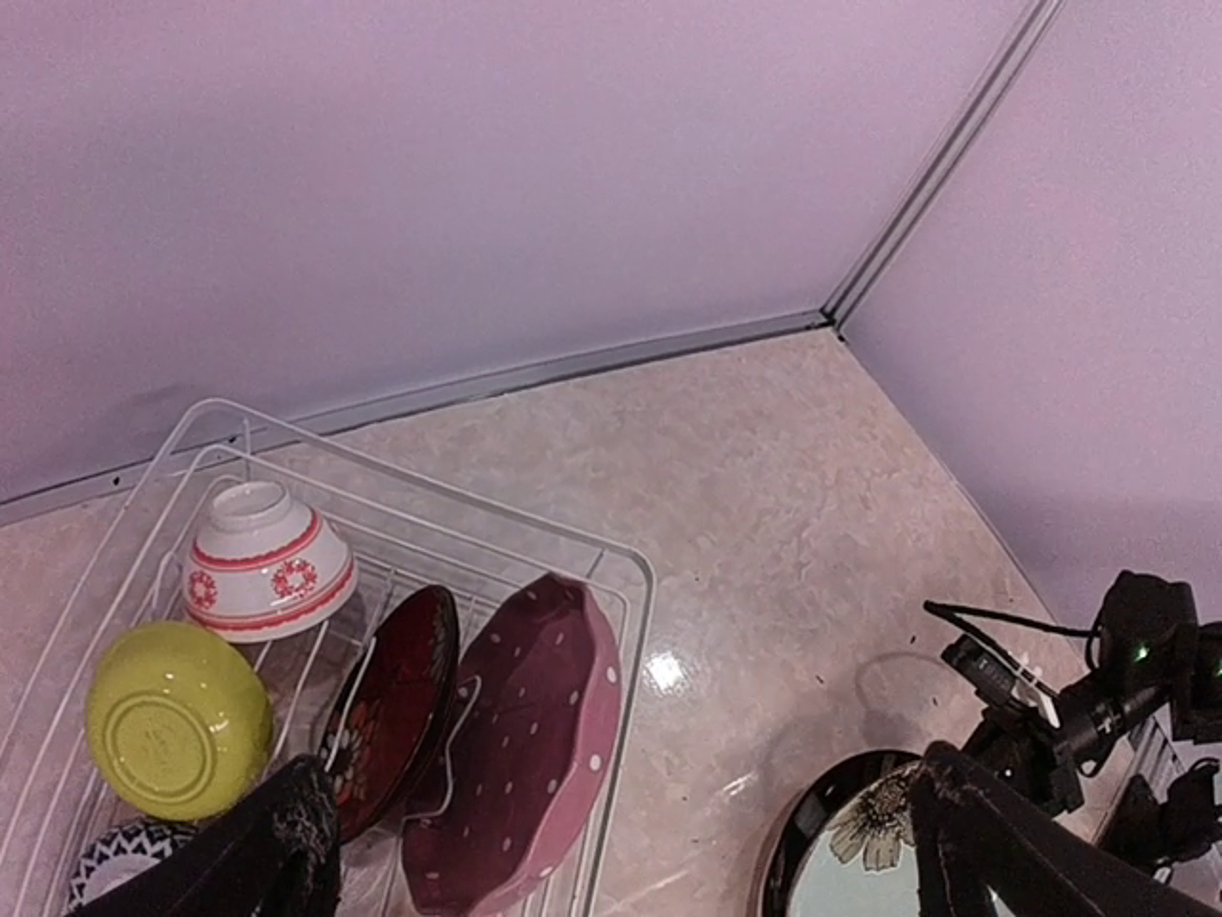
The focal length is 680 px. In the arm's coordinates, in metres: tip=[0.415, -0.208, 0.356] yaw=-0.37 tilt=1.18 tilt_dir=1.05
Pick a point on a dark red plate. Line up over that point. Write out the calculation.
Dark red plate: at (392, 734)
Where the gripper would land: (447, 881)
Offset right in the picture: about -0.033 m
Offset up in the picture: about 0.075 m
Picture right, in the arm's axes = (cos(yaw), sin(yaw)) = (cos(-0.37), sin(-0.37)) = (0.932, -0.362)
Picture up, in the arm's axes = (-sin(yaw), cos(yaw)) = (0.362, 0.932)
Move = offset right * picture right + offset up * picture up = -0.033 * (0.932, -0.362) + 0.075 * (0.362, 0.932) = (-0.004, 0.082) m
Goal = tip + move = (0.415, -0.208) + (-0.004, 0.082) = (0.411, -0.126) m
Distance to move = sqrt((-0.004)^2 + 0.082^2) = 0.082 m
Lined up before moving (within 0.02 m)? 0.082 >= 0.02, so no
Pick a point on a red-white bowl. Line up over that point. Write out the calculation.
Red-white bowl: at (270, 572)
Where the gripper would land: (447, 881)
Offset right in the picture: about -0.112 m
Offset up in the picture: about 0.143 m
Picture right, in the arm's axes = (cos(yaw), sin(yaw)) = (cos(-0.37), sin(-0.37)) = (0.932, -0.362)
Picture up, in the arm's axes = (-sin(yaw), cos(yaw)) = (0.362, 0.932)
Move = offset right * picture right + offset up * picture up = -0.112 * (0.932, -0.362) + 0.143 * (0.362, 0.932) = (-0.053, 0.174) m
Goal = tip + move = (0.415, -0.208) + (-0.053, 0.174) = (0.362, -0.034) m
Distance to move = sqrt((-0.053)^2 + 0.174^2) = 0.182 m
Lined up before moving (within 0.02 m)? 0.182 >= 0.02, so no
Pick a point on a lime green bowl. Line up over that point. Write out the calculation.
Lime green bowl: at (176, 711)
Where the gripper would land: (447, 881)
Offset right in the picture: about -0.142 m
Offset up in the picture: about 0.056 m
Picture right, in the arm's axes = (cos(yaw), sin(yaw)) = (cos(-0.37), sin(-0.37)) = (0.932, -0.362)
Picture up, in the arm's axes = (-sin(yaw), cos(yaw)) = (0.362, 0.932)
Move = offset right * picture right + offset up * picture up = -0.142 * (0.932, -0.362) + 0.056 * (0.362, 0.932) = (-0.112, 0.104) m
Goal = tip + move = (0.415, -0.208) + (-0.112, 0.104) = (0.303, -0.104) m
Distance to move = sqrt((-0.112)^2 + 0.104^2) = 0.153 m
Lined up before moving (within 0.02 m)? 0.153 >= 0.02, so no
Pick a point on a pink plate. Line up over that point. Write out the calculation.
Pink plate: at (537, 740)
Where the gripper would land: (447, 881)
Offset right in the picture: about 0.028 m
Offset up in the picture: about 0.062 m
Picture right, in the arm's axes = (cos(yaw), sin(yaw)) = (cos(-0.37), sin(-0.37)) = (0.932, -0.362)
Picture up, in the arm's axes = (-sin(yaw), cos(yaw)) = (0.362, 0.932)
Move = offset right * picture right + offset up * picture up = 0.028 * (0.932, -0.362) + 0.062 * (0.362, 0.932) = (0.049, 0.048) m
Goal = tip + move = (0.415, -0.208) + (0.049, 0.048) = (0.464, -0.160) m
Distance to move = sqrt(0.049^2 + 0.048^2) = 0.069 m
Lined up before moving (within 0.02 m)? 0.069 >= 0.02, so no
